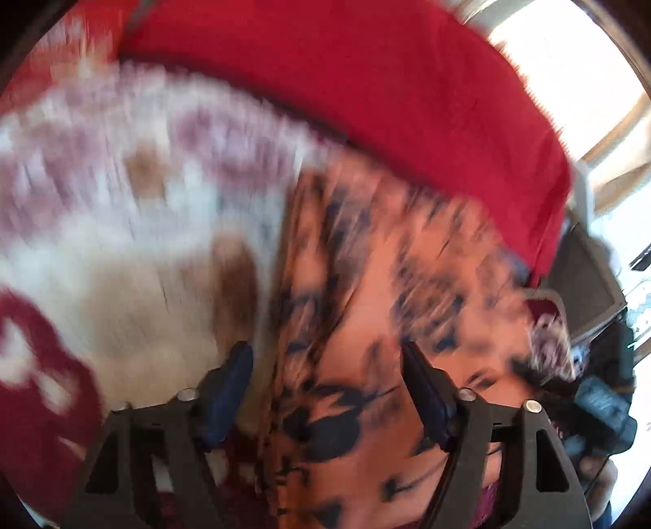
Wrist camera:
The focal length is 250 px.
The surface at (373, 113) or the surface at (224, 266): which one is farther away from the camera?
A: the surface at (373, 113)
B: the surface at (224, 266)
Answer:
A
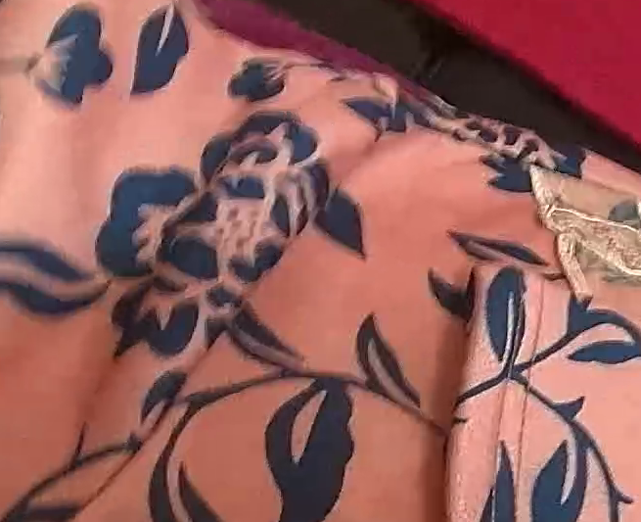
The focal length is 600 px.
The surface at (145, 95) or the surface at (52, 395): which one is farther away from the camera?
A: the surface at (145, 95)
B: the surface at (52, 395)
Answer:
A
